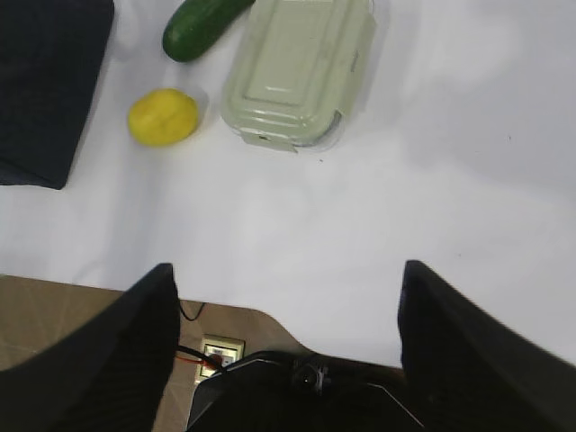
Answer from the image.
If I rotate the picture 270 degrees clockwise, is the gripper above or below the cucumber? Above
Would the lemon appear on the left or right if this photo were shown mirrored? Right
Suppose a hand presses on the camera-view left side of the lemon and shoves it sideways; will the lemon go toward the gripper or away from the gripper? Toward the gripper
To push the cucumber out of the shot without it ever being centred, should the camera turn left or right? Right
